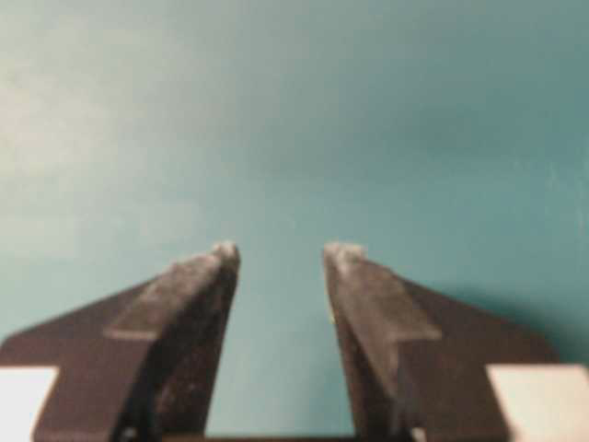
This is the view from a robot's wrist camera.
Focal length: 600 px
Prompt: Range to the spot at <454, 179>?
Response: 22.3 cm.

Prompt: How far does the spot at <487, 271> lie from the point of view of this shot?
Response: 22.5 cm.

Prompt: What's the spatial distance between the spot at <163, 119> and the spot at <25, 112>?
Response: 5.5 cm.

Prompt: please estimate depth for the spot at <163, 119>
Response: 22.9 cm.

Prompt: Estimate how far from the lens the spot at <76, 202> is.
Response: 23.4 cm.

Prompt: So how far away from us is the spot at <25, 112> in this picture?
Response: 23.3 cm.

